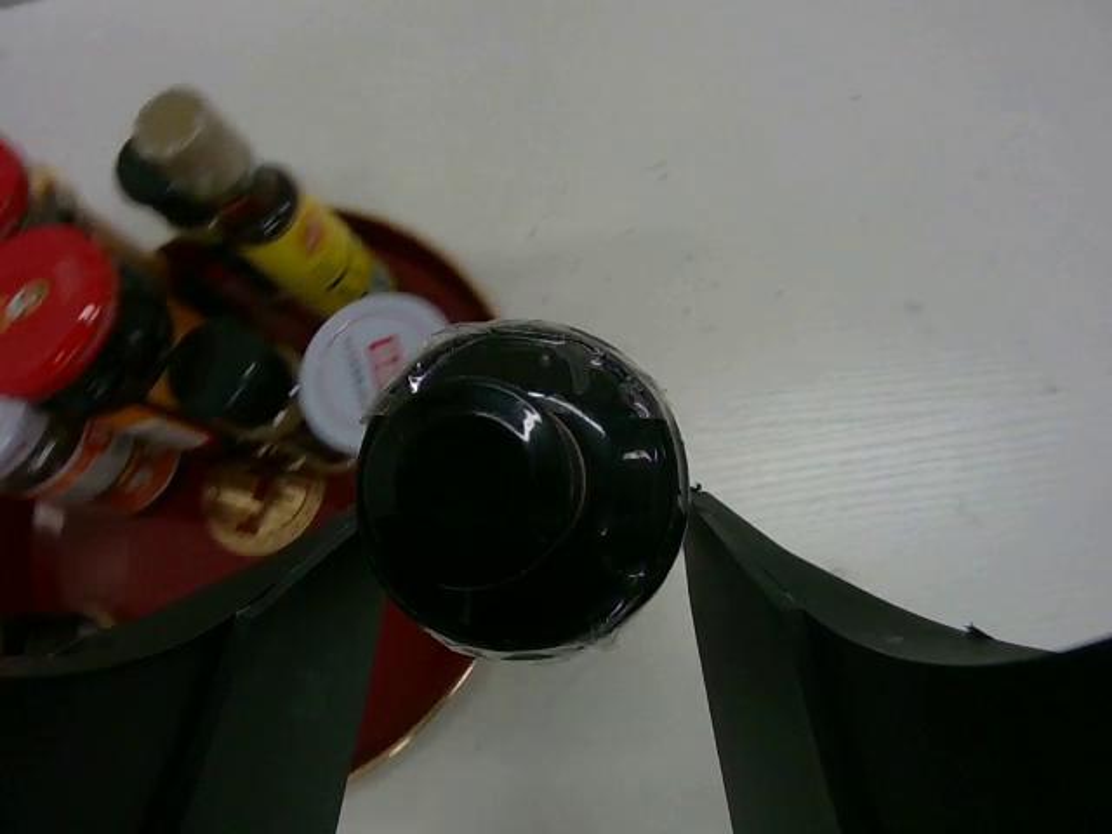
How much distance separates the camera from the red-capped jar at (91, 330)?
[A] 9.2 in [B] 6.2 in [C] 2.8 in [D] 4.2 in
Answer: [A]
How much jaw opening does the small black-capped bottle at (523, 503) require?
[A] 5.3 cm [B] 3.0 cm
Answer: [A]
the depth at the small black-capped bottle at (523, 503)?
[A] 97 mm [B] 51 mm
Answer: [A]
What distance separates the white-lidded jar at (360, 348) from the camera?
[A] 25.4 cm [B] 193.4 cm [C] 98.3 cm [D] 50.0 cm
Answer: [A]
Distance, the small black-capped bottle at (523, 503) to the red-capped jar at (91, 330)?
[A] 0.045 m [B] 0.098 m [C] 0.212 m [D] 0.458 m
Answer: [C]
